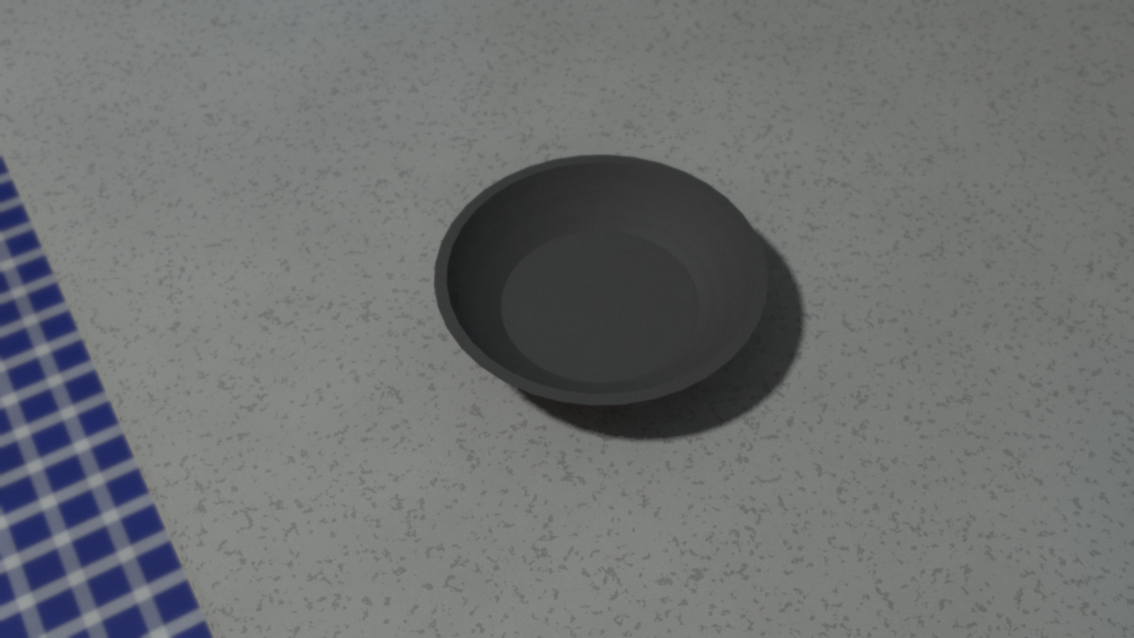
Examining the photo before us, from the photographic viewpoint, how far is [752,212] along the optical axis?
1.092ft

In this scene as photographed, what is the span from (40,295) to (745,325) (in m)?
1.06

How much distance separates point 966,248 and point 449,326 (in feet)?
0.44

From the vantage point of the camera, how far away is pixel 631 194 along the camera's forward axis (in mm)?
323

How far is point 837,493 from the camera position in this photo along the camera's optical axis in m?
0.28

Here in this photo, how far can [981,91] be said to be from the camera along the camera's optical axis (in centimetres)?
36.2

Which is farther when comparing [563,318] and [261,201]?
[261,201]

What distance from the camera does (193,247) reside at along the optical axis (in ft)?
1.08

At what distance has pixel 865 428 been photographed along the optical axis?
0.948ft

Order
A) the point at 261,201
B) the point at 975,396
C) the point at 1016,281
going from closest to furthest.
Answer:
the point at 975,396 < the point at 1016,281 < the point at 261,201

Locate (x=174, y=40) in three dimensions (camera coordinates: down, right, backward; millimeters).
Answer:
(-84, -119, -382)

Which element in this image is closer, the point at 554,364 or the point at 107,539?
the point at 554,364

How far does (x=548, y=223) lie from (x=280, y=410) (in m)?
0.08

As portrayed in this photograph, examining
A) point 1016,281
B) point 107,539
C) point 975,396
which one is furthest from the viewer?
point 107,539

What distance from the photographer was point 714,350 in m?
0.29

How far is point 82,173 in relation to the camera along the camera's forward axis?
1.136 feet

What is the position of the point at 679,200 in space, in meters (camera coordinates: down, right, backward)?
(-0.030, 0.028, -0.319)

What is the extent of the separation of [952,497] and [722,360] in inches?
2.30

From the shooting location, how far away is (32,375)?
113.8cm

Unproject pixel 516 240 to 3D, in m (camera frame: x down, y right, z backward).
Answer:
(-0.020, -0.013, -0.319)

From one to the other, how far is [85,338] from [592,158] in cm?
13.4

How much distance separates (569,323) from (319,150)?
9.6 cm

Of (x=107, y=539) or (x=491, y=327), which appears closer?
(x=491, y=327)
